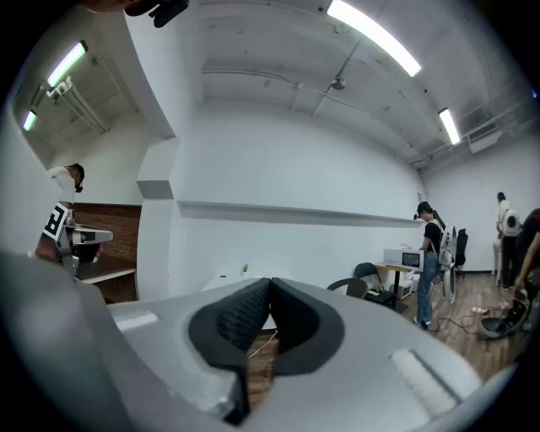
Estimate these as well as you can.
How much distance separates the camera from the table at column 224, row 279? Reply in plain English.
The table at column 224, row 279 lies at roughly 1.07 meters from the camera.
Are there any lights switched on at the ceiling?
Yes, several elongated ceiling lights are switched on.
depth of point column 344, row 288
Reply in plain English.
Seen from the camera, point column 344, row 288 lies at a depth of 1.32 meters.
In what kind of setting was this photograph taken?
It was taken indoors, in a large room with white walls and a high ceiling.
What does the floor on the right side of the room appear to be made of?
Wood or wood-look planks
